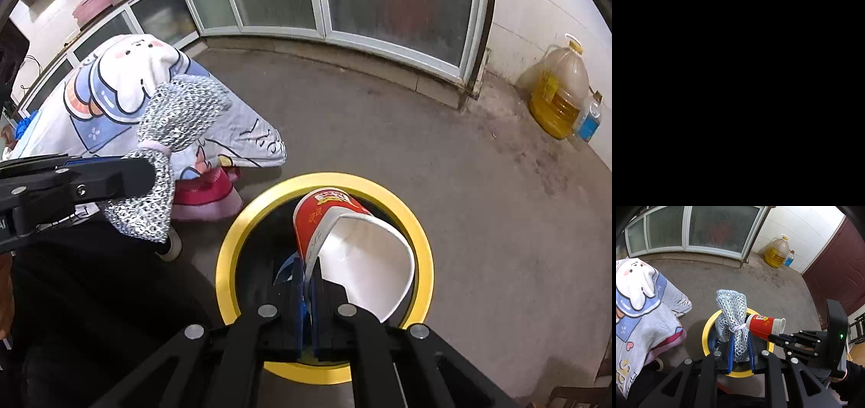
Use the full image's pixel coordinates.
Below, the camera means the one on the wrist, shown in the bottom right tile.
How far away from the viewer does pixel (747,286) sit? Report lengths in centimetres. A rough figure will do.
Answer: about 86 cm
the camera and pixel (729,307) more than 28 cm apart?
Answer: nope
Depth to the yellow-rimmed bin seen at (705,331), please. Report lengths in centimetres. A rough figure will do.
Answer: about 31 cm
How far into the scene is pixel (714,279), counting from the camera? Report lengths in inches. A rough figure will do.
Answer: about 31 in
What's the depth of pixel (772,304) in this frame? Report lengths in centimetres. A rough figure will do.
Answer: about 84 cm
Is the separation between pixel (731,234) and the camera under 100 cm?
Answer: yep
